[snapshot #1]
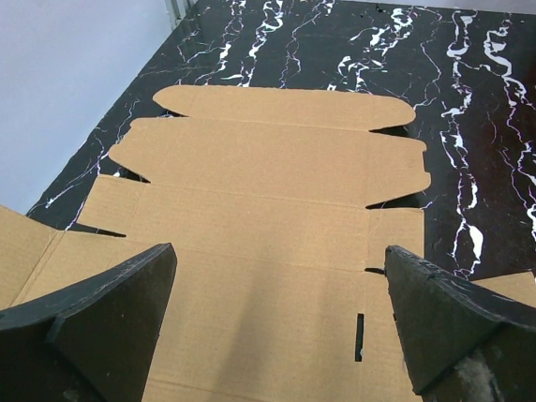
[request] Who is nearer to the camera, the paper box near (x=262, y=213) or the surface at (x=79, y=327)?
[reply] surface at (x=79, y=327)
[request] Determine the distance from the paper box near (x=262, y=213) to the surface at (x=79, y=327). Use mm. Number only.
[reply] 198
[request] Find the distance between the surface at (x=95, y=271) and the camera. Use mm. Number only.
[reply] 261
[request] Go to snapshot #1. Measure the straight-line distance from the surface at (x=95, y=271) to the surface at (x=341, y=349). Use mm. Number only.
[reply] 177
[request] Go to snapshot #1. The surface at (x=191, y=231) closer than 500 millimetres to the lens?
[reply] yes
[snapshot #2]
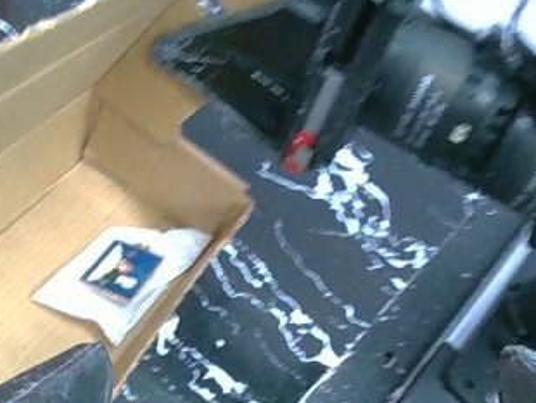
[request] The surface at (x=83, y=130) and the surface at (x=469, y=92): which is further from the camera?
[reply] surface at (x=83, y=130)
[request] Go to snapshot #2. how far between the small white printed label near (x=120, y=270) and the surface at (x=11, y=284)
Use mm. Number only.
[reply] 53
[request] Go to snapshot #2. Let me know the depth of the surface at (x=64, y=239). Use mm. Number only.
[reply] 355
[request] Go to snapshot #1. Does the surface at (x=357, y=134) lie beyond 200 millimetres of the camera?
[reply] yes
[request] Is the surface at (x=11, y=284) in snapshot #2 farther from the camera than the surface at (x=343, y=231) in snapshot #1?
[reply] yes
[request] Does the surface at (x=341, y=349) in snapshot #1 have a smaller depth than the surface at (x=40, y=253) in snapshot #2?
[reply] yes
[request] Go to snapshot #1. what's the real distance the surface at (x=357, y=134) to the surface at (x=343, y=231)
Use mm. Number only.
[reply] 104
